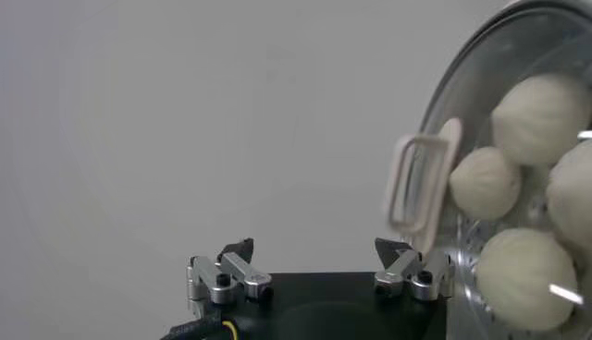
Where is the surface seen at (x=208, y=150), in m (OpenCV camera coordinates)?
(-0.174, -0.044, 0.585)

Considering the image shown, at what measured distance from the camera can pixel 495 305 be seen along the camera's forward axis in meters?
0.25

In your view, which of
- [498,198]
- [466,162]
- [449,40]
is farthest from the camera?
[449,40]

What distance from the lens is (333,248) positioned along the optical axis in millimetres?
581

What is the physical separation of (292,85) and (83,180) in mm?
448

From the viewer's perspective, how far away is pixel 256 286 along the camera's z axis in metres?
0.15

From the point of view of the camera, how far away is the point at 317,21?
0.57 m

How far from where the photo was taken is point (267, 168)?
58.1 cm

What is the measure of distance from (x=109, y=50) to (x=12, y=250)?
1.420ft

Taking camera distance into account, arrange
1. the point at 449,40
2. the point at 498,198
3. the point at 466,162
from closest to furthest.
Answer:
the point at 498,198, the point at 466,162, the point at 449,40

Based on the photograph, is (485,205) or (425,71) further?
(425,71)

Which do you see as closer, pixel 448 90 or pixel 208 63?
pixel 448 90

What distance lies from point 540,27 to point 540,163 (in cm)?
11.0

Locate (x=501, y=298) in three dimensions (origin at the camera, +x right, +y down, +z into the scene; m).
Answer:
(0.162, 0.100, 0.240)

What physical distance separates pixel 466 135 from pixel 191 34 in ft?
1.69

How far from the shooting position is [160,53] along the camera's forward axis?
0.58 m

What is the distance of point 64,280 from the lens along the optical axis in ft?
1.93

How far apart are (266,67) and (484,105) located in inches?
15.15

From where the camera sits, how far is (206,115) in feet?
1.92

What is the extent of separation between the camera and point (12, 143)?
1.919ft

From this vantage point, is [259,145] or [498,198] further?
[259,145]

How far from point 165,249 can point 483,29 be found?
0.60 m

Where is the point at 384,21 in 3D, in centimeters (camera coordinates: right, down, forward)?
(15.9, -28.2, 56.4)
